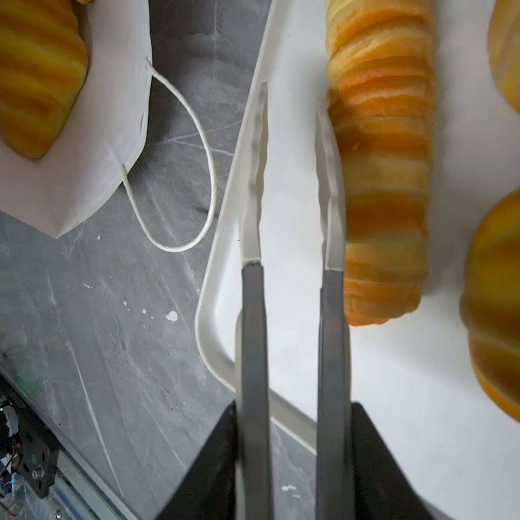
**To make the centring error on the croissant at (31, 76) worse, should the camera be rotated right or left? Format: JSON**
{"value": "right"}

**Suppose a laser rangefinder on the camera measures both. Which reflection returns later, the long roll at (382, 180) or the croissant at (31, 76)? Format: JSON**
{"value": "the croissant"}

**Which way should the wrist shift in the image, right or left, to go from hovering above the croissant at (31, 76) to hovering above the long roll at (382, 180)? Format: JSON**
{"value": "right"}

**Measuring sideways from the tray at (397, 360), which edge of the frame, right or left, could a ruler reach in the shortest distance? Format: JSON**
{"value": "right"}

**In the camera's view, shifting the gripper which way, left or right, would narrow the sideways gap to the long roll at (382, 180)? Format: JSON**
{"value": "right"}

